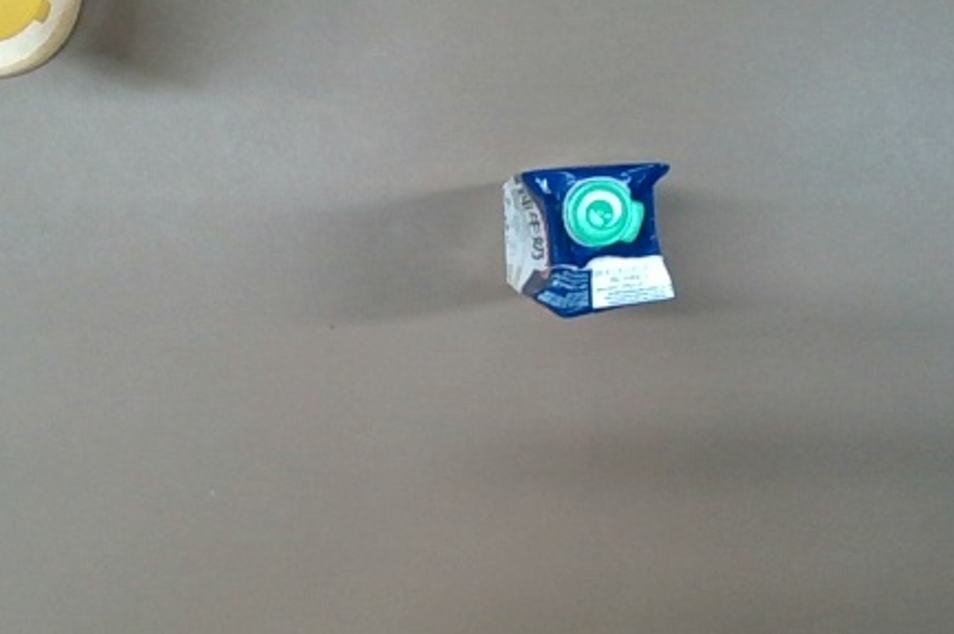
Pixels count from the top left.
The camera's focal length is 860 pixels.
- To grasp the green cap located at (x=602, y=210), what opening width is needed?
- That'd be about 3.6 centimetres.
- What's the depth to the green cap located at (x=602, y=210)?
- It's roughly 40.2 centimetres from the lens.
